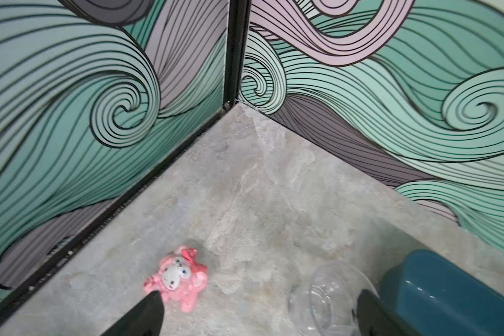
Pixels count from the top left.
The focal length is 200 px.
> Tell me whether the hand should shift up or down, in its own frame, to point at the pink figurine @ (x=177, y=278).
down
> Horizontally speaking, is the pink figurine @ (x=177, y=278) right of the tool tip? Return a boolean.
false
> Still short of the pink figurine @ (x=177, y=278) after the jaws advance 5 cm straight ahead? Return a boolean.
true
